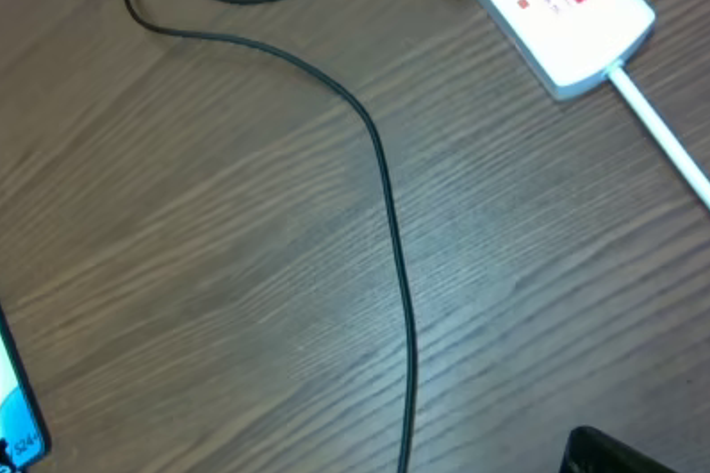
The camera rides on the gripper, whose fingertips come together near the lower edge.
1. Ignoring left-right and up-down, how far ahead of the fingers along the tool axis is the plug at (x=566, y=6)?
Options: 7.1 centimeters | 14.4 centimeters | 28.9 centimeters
28.9 centimeters
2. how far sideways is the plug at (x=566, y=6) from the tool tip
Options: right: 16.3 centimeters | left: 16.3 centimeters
right: 16.3 centimeters
